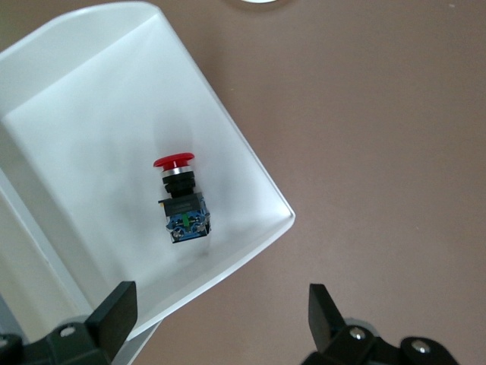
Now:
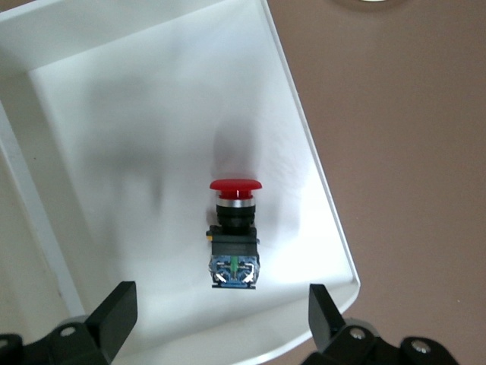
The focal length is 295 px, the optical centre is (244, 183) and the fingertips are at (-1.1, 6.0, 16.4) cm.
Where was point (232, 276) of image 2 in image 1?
[186, 230]
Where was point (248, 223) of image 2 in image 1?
[189, 185]
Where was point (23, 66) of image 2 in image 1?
out of view
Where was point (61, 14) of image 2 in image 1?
[14, 66]
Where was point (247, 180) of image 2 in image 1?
[181, 153]
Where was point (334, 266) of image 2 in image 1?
[270, 205]
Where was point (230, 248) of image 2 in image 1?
[178, 207]
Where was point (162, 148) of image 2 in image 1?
[113, 149]
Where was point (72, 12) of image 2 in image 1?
[22, 63]
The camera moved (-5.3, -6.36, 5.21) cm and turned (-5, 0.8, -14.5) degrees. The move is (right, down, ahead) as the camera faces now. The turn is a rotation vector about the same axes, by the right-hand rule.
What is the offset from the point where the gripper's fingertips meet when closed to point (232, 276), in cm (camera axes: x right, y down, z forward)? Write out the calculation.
In image 1: (186, 230)
Lens distortion: small
Without the rotation = (186, 230) rotated by (5, -0.8, 14.5) degrees = (176, 188)
Parallax in y = 188 - 276 = -88 px
Pixels from centre = 188 - 183 = 5 px
Depth = (focal length · move down - pixels from centre · move ahead) / parallax = (295 · (-6.36) - 5 · 5.21) / (-88) = (-1876.2 - 26.05) / (-88) = -1902.25 / (-88) = 21.6 cm
Right of the camera = (x - centre x) · depth / focal length = (232 - 244) · 21.6 / 295 = -0.9 cm
Down from the camera = (y - centre y) · depth / focal length = (276 - 183) · 21.6 / 295 = 6.8 cm
Offset = (right, down, depth) - fingertips = (-0.9, 6.8, 21.6) - (-1.1, 6.0, 16.4) = (0.2, 0.8, 5.2) cm
Between the fingers? no
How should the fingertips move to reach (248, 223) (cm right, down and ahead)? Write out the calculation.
In image 1: (189, 185)
Lens distortion: small
Without the rotation = (189, 185) rotated by (5, -0.8, 14.5) degrees = (189, 145)
Parallax in y = 145 - 223 = -78 px
Pixels from centre = 145 - 183 = -38 px
Depth = (focal length · move down - pixels from centre · move ahead) / parallax = (295 · (-6.36) - (-38) · 5.21) / (-78) = (-1876.2 - (-197.98)) / (-78) = -1678.22 / (-78) = 21.5 cm
Right of the camera = (x - centre x) · depth / focal length = (248 - 244) · 21.5 / 295 = 0.3 cm
Down from the camera = (y - centre y) · depth / focal length = (223 - 183) · 21.5 / 295 = 2.9 cm
Offset = (right, down, depth) - fingertips = (0.3, 2.9, 21.5) - (-1.1, 6.0, 16.4) = (1.4, -3.1, 5.1) cm
Between the fingers? no
